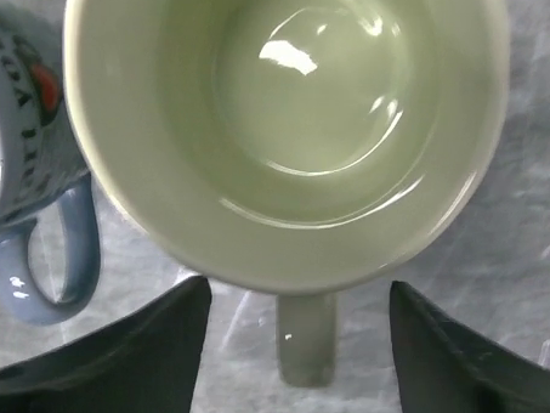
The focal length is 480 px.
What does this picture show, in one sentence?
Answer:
A wrist or gripper camera looks down into an empty pale green mug, with part of a blue-grey mug beside it and two dark gripper fingers at the bottom edge.
distance camera the pale green mug seen at (289, 97)
(Unit: cm) Roughly is fine.
Answer:
18cm
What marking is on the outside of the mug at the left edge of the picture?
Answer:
Dark lettering and a red-orange spot
Please report how much more distance separates the camera from pixel (101, 293) than from pixel (396, 221). (Unit: cm) Roughly is fine.
Answer:
11cm
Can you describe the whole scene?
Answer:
A pale green mug seen from above fills much of the view, with its handle pointing toward the bottom between two dark gripper fingers. Part of a blue-grey mug with a curved handle is at the left. Both are on a grey, scuffed-looking surface.
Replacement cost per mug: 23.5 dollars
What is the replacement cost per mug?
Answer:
23.5 dollars
